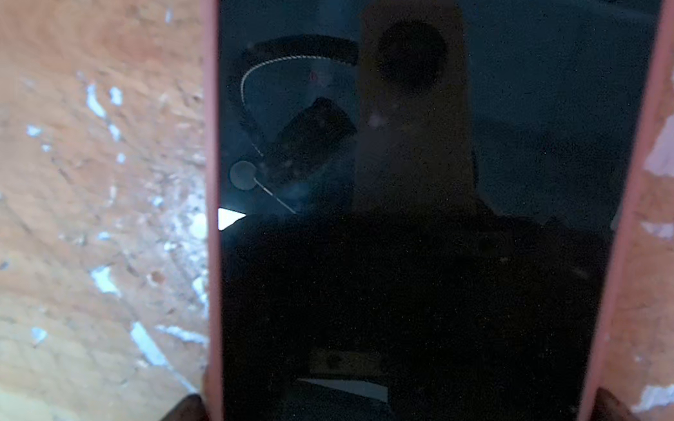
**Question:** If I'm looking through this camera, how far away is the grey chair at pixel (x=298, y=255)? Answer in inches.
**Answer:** not found

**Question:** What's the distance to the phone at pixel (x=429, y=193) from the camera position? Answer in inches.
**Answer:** 3.2

